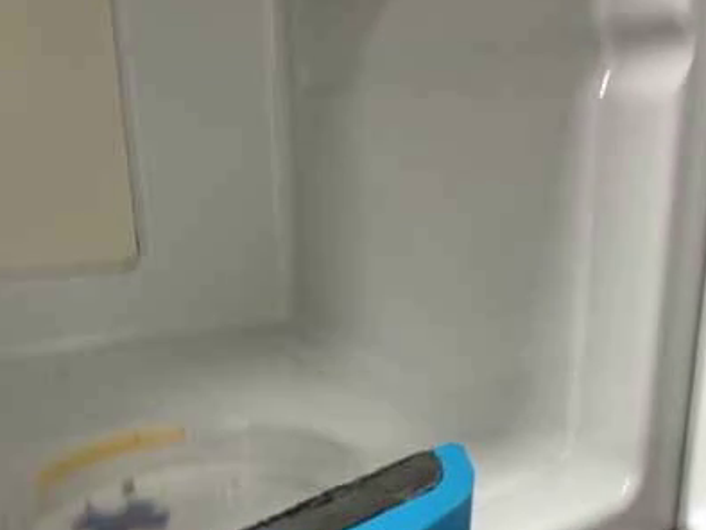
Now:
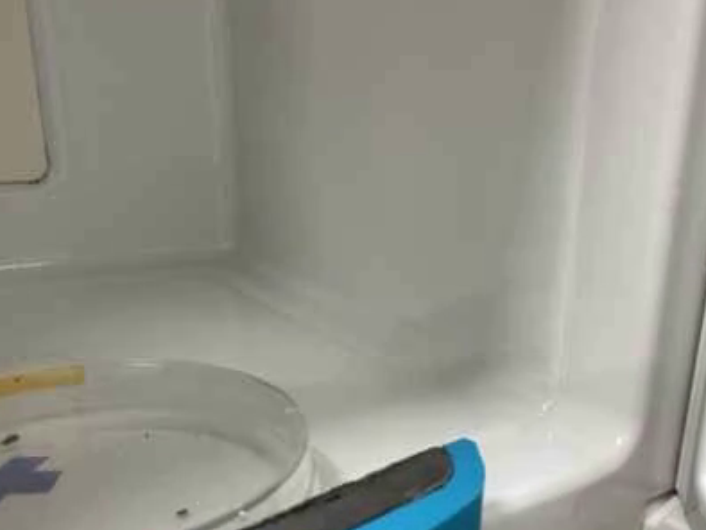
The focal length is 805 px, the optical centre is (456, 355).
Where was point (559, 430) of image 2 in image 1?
[575, 477]
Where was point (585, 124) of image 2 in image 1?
[590, 222]
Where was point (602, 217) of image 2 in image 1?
[606, 298]
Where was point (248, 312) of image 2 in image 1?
[307, 375]
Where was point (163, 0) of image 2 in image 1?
[239, 111]
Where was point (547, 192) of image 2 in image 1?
[561, 276]
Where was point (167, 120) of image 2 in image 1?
[240, 210]
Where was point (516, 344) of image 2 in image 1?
[539, 403]
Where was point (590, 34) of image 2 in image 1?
[592, 152]
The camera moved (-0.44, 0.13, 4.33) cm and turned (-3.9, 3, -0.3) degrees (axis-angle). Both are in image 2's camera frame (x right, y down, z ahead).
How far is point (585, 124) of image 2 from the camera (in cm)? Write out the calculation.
Same point in image 1: (590, 222)
Lens distortion: small
Without the rotation = (590, 222) rotated by (3.9, -3, 0.3) degrees = (549, 167)
Parallax in y = 167 - 124 = 43 px
Pixels from centre = 167 - 355 = -188 px
Depth = (focal length * move down - pixels from centre * move ahead) / parallax = (805 * 0.13 - (-188) * 4.33) / 43 = (104.65 - (-814.04)) / 43 = 918.69 / 43 = 21.4 cm
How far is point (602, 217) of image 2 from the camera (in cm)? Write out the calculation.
Same point in image 1: (606, 298)
Lens distortion: small
Without the rotation = (606, 298) rotated by (3.9, -3, 0.3) degrees = (564, 244)
Parallax in x = 564 - 602 = -38 px
Pixels from centre = 564 - 456 = 108 px
Depth = (focal length * move right - pixels from centre * move ahead) / parallax = (805 * (-0.44) - 108 * 4.33) / (-38) = (-354.2 - 467.64) / (-38) = -821.84 / (-38) = 21.6 cm
